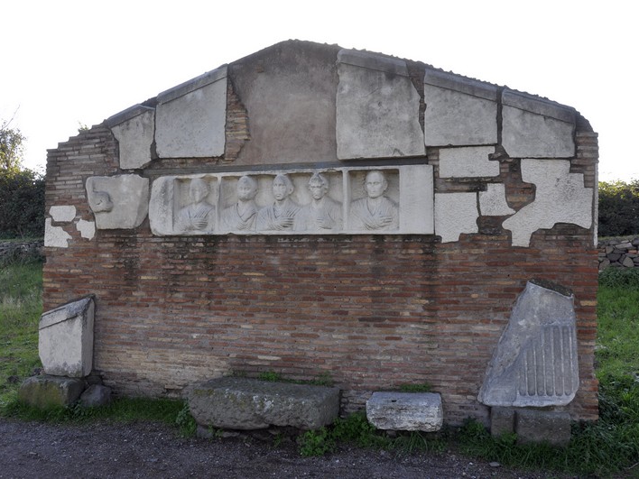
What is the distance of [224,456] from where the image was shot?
459 cm

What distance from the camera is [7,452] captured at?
15.6ft

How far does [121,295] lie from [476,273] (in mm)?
4106

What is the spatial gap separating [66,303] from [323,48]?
4.37 meters

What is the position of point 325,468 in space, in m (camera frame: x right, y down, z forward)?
(0.05, 2.05, 4.34)

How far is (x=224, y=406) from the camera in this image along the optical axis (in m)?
4.81

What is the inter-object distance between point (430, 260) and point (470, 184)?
0.87 metres

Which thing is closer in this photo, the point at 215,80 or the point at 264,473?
the point at 264,473

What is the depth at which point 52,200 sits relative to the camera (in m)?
6.08

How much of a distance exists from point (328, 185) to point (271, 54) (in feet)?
5.48

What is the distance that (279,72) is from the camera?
5519mm

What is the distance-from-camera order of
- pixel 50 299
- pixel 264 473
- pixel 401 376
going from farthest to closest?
1. pixel 50 299
2. pixel 401 376
3. pixel 264 473

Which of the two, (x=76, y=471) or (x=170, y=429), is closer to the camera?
(x=76, y=471)

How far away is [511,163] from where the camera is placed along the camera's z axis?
16.0ft

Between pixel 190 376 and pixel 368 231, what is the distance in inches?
105

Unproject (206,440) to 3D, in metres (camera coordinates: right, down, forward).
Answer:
(-1.16, 2.06, 4.93)

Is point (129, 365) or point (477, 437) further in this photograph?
point (129, 365)

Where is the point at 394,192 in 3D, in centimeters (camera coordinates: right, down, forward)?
(80, -50, 517)

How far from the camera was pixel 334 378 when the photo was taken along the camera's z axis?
5227 millimetres

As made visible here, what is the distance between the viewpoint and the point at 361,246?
17.0ft

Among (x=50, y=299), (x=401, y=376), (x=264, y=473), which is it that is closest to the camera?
(x=264, y=473)

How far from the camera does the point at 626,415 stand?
4.99 meters

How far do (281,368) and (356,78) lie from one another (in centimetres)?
328
